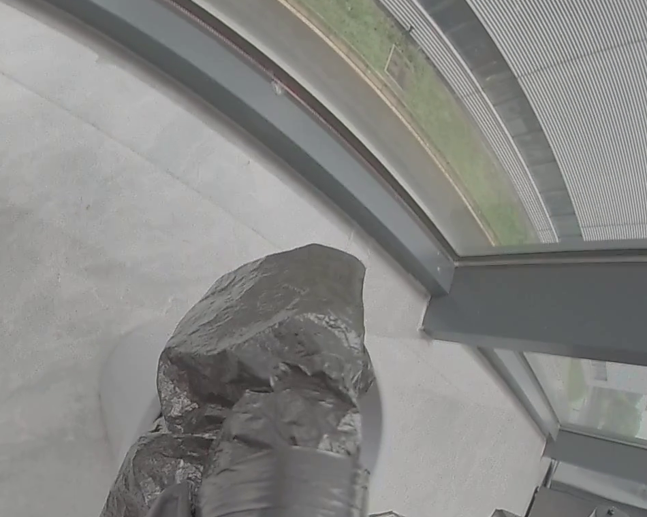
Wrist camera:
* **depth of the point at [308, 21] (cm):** 41.0
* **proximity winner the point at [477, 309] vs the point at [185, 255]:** point at [185, 255]
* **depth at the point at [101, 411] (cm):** 32.6
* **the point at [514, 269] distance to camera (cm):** 66.8
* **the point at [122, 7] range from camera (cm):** 33.7
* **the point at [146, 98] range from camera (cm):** 39.1
